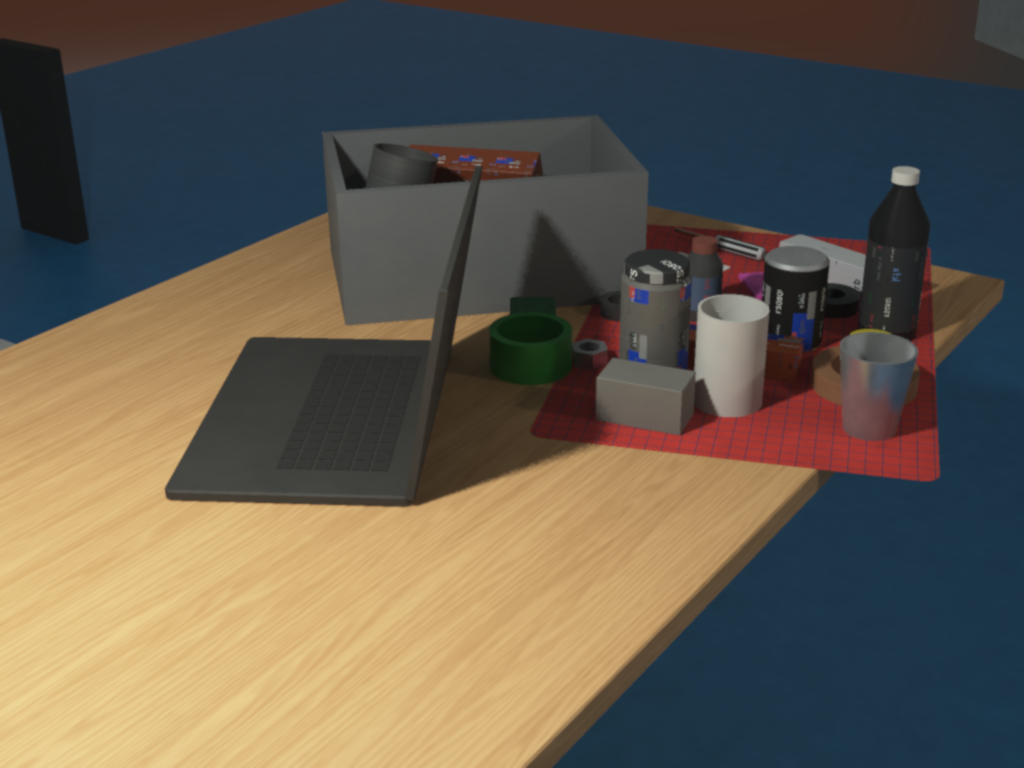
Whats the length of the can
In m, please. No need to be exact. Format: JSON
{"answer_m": 0.1}

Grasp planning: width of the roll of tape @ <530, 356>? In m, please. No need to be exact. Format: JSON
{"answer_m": 0.1}

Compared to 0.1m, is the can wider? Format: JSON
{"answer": false}

